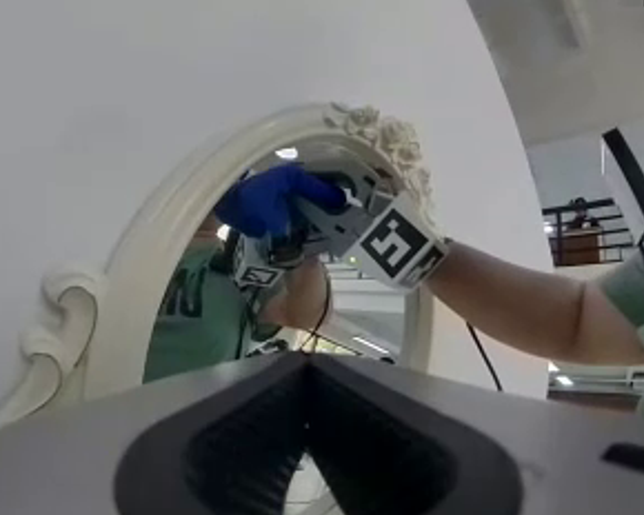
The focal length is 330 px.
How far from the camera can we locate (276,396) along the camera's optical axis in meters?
0.10

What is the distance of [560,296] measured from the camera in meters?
0.38

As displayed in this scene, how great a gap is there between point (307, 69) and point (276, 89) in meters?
0.08

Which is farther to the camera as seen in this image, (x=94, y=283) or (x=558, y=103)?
(x=558, y=103)

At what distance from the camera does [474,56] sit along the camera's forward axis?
3.536 ft

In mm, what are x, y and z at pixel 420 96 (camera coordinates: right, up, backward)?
(235, 366, -701)

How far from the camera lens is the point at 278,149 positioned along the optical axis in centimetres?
38.9

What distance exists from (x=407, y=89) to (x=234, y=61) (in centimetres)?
44.0

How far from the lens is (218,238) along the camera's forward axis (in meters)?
0.37

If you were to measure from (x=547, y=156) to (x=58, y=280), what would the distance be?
6.41 meters

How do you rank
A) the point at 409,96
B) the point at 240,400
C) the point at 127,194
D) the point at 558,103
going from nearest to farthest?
the point at 240,400, the point at 127,194, the point at 409,96, the point at 558,103

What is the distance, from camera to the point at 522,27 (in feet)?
11.92

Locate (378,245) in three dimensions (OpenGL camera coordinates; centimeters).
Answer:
(5.6, 1.1, -33.2)

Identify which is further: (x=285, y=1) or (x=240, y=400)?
(x=285, y=1)

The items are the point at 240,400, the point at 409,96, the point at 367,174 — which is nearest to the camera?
the point at 240,400

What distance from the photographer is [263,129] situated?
365 mm

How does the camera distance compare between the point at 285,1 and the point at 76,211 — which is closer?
the point at 76,211

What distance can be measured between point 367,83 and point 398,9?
0.33 m

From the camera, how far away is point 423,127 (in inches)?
27.00

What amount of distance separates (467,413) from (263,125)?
1.185 ft

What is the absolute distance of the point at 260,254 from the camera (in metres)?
0.39

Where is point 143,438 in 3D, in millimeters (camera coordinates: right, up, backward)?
(-38, -41, -66)

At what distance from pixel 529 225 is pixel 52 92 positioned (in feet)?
5.31
